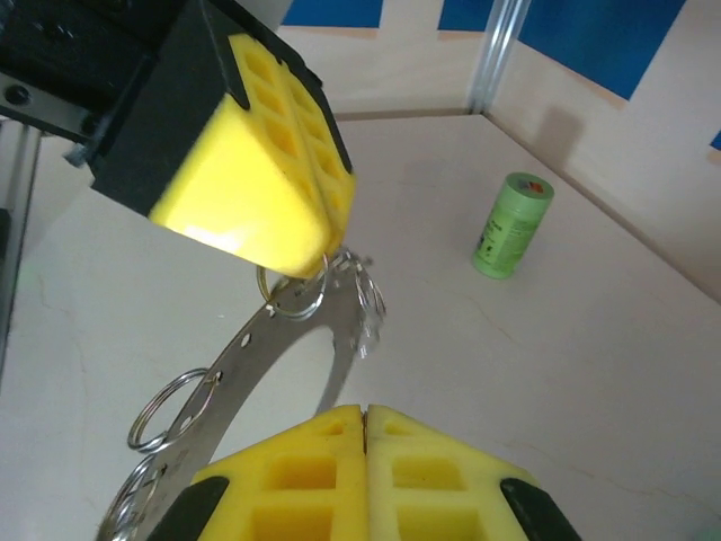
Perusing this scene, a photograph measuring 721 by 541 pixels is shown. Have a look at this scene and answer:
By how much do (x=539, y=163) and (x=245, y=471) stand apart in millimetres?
742

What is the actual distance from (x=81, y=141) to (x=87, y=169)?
469 millimetres

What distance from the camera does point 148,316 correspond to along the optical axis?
38.7 cm

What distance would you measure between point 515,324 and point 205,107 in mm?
403

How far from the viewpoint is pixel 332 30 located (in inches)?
26.30

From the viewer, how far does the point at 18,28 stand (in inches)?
4.19

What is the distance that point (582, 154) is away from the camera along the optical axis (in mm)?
686

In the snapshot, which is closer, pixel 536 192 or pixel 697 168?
pixel 536 192

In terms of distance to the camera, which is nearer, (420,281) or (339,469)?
(339,469)

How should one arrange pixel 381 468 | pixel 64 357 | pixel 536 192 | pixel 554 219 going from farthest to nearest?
pixel 554 219, pixel 536 192, pixel 64 357, pixel 381 468

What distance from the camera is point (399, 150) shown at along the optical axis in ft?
2.214

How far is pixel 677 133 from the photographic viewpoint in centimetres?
55.8

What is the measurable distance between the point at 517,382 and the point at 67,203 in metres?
0.500

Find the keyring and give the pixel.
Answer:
[242, 355]

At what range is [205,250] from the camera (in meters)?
0.457

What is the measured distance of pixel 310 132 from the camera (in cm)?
12.9

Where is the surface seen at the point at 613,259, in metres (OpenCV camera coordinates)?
(0.318, -0.013, 0.547)

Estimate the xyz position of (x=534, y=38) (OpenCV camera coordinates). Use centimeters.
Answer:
(29.4, -38.6, 73.1)
